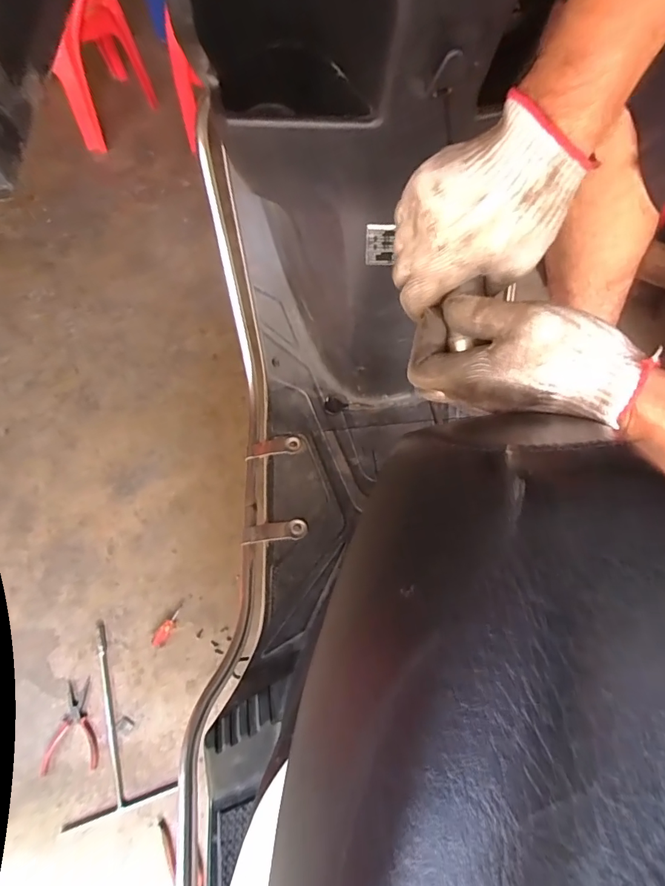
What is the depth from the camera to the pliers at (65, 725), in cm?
80.1
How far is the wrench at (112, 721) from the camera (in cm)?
80.4
